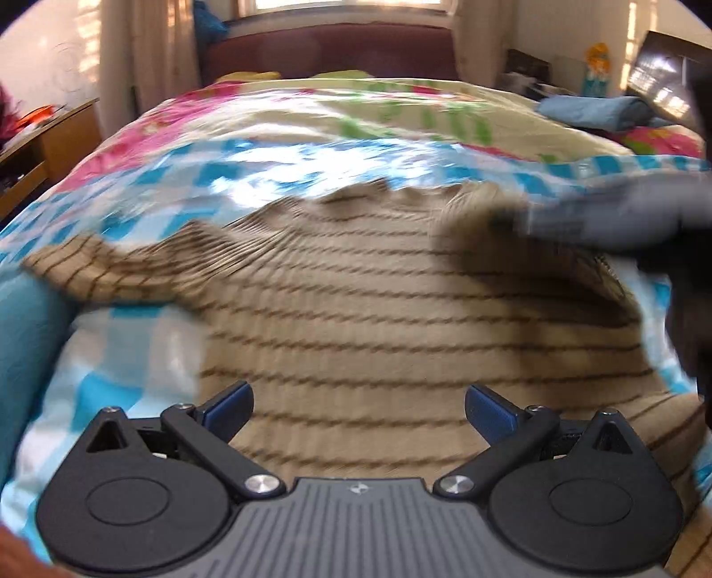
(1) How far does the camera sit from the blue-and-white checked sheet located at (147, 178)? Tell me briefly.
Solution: Estimated at 14.6 inches.
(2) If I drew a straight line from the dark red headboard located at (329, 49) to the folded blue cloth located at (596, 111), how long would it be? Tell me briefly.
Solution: Close to 63.5 inches.
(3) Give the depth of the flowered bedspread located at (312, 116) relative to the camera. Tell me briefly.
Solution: It's roughly 21.5 inches from the lens.
